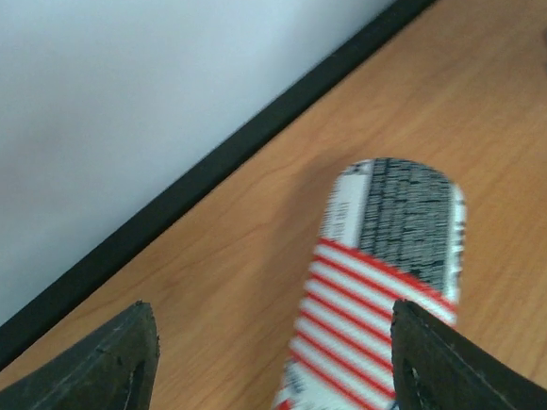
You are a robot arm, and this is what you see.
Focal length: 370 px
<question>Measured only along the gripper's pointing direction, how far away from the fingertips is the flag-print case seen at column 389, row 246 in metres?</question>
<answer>about 0.059 meters</answer>
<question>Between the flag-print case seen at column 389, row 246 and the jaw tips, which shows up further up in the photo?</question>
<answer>the flag-print case seen at column 389, row 246</answer>
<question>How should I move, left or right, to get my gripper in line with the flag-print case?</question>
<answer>right</answer>
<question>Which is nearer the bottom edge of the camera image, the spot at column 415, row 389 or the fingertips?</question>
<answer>the spot at column 415, row 389</answer>
